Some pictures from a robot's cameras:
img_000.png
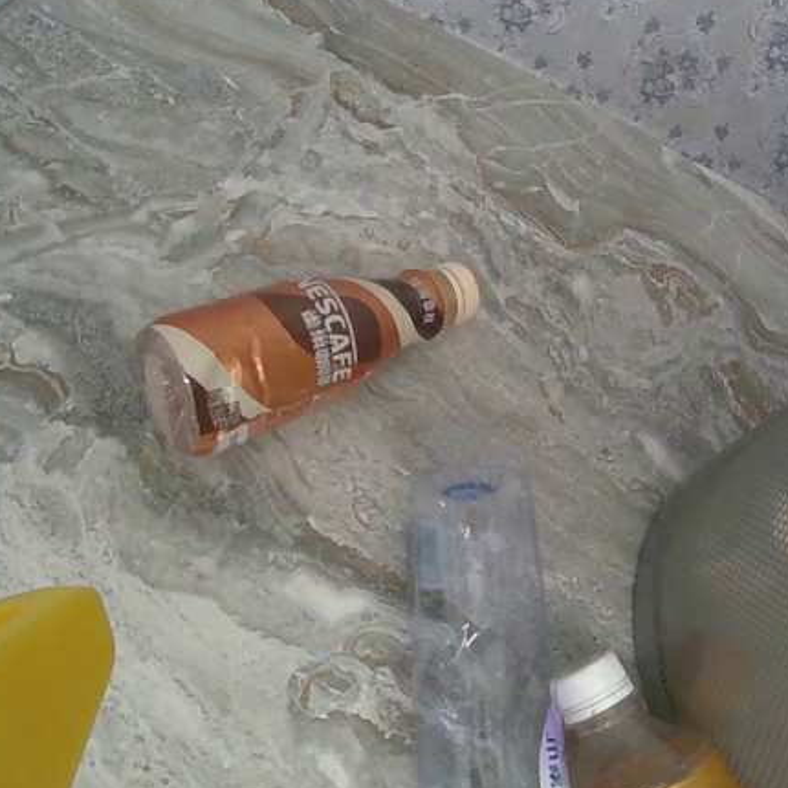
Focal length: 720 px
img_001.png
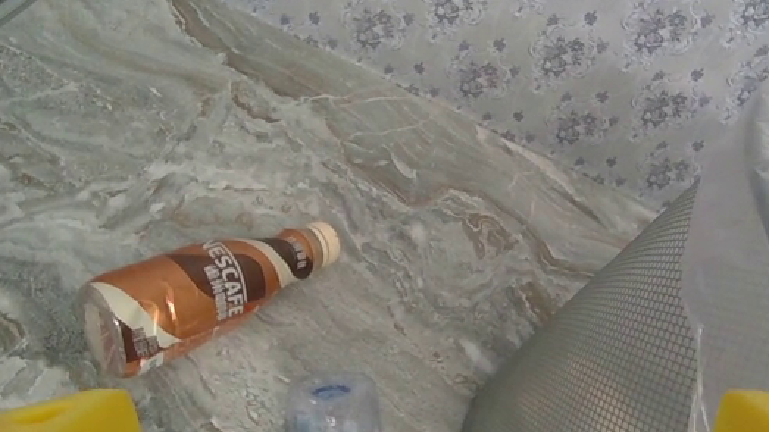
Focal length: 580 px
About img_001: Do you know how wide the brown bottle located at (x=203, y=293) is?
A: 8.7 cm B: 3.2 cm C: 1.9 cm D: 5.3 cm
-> D
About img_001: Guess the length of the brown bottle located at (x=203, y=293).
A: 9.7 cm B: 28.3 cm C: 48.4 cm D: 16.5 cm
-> D
